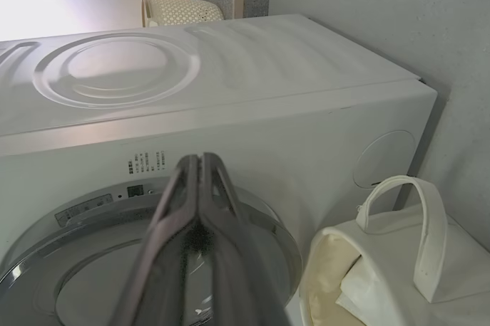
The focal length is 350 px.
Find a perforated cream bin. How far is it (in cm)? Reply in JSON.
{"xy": [181, 11], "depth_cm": 99.5}
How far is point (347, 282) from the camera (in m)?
0.636
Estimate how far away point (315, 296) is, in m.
0.654
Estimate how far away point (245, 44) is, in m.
0.690
